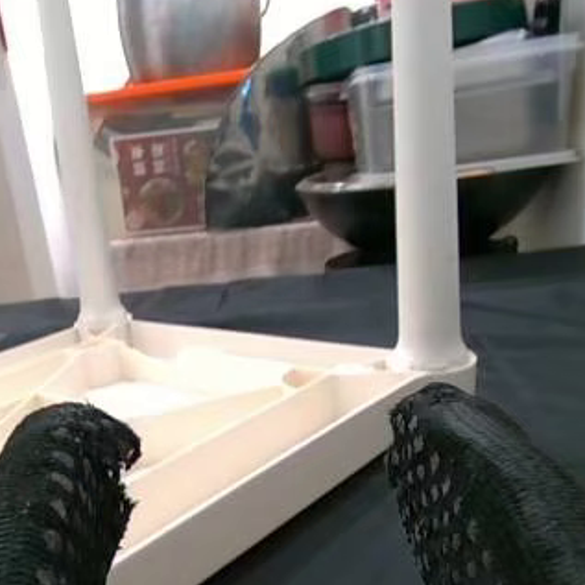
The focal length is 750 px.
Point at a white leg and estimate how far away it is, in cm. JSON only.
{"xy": [432, 346], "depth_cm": 39.2}
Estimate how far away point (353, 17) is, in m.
1.022
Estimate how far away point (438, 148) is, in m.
0.366
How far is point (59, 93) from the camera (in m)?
0.533
